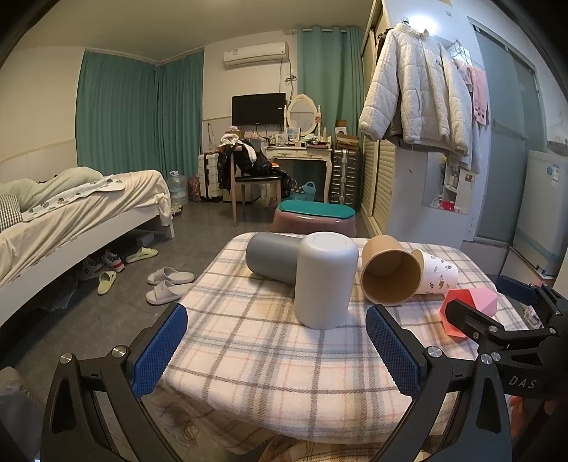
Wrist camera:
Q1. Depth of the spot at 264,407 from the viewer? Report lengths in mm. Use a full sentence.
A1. The range from the camera to the spot at 264,407 is 156mm.

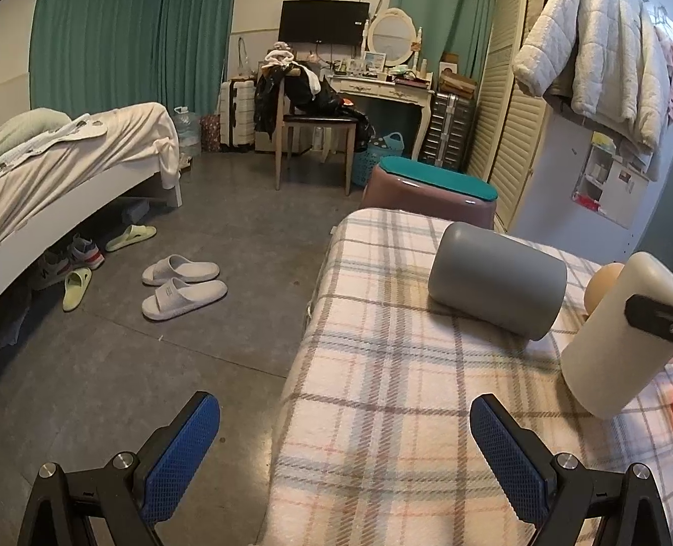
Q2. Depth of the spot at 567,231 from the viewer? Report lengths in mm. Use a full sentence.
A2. The range from the camera to the spot at 567,231 is 1070mm.

